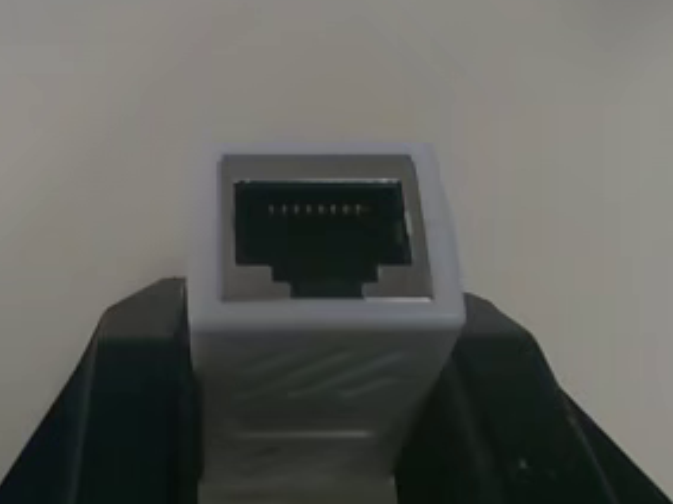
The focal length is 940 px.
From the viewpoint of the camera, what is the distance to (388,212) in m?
0.079

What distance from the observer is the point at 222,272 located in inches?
2.92

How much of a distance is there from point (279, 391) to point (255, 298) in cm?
1.1

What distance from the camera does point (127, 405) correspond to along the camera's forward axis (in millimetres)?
69

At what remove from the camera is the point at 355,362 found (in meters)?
0.078

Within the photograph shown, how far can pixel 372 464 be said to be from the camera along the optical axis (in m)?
0.090

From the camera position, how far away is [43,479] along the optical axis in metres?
0.065

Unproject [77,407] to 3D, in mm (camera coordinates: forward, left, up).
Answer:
(69, 19, -12)

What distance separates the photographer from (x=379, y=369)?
79 mm

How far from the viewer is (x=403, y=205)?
0.080 metres

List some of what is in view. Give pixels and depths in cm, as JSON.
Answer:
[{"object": "white coupler", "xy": [326, 272], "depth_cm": 7.6}]

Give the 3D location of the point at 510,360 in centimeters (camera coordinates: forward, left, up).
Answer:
(7.9, -1.4, -0.9)
